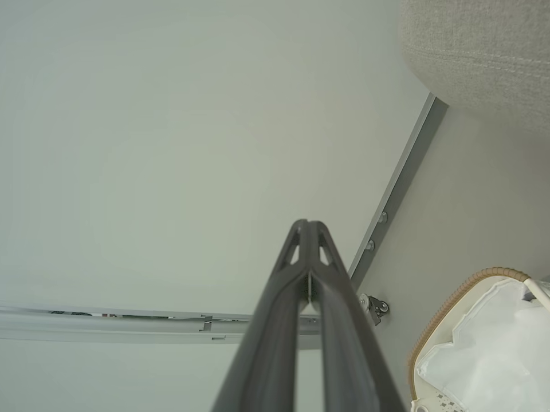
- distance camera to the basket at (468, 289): 368 millimetres
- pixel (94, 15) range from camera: 475 millimetres
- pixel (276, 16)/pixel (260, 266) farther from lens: Pixel (260, 266)
